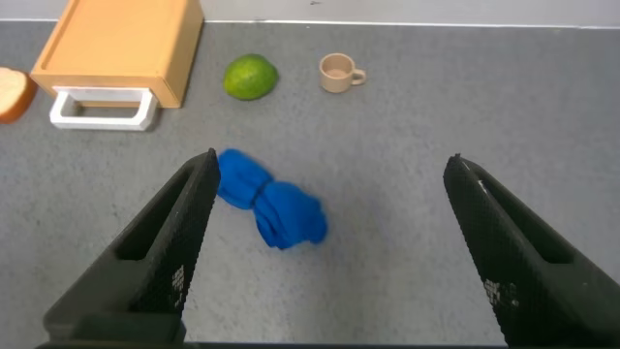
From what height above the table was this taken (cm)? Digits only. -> 41.3
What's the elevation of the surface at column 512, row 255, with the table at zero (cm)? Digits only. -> 33.0
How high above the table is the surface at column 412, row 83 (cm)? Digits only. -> 0.0
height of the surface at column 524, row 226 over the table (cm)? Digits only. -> 32.9
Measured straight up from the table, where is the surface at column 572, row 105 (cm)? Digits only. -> 0.0
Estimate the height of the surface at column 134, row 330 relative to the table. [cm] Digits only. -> 34.9
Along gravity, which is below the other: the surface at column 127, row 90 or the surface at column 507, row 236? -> surface at column 127, row 90
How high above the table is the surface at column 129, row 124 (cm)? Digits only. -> 4.1
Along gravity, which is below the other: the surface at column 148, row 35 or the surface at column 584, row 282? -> surface at column 148, row 35
